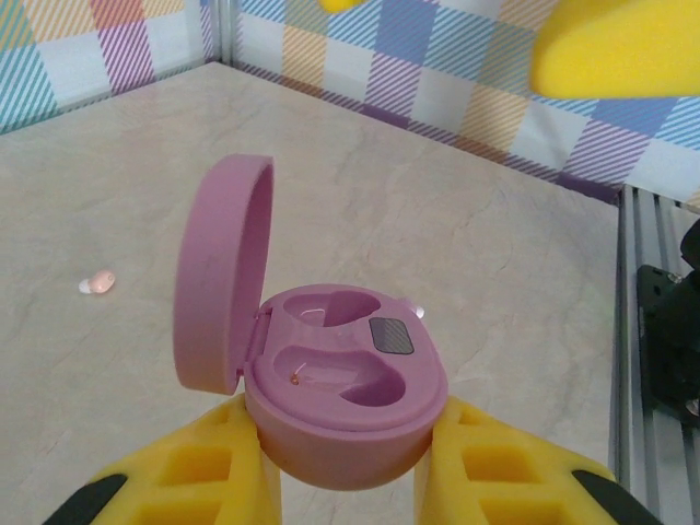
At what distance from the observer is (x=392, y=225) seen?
48.7 cm

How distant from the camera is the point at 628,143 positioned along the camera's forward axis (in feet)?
2.024

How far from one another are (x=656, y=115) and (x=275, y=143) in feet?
1.725

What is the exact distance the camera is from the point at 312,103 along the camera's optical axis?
2.304ft

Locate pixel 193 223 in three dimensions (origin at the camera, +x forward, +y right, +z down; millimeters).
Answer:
(61, -21, -6)

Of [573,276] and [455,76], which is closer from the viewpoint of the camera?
[573,276]

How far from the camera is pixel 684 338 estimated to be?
1.265 feet

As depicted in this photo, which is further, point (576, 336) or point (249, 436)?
point (576, 336)

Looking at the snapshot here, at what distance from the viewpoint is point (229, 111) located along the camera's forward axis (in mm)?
640

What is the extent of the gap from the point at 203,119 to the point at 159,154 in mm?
111

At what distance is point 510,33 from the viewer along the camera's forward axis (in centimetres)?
60.8

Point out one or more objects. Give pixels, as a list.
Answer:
- charging case (345,394)

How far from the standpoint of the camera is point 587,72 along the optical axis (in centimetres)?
7.9

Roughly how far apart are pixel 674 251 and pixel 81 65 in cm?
82.1

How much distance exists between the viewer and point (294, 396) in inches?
2.78

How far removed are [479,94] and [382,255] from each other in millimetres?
383

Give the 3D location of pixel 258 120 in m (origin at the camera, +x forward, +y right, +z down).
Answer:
(0.629, -0.125, -0.210)

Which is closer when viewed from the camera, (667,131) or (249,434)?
(249,434)
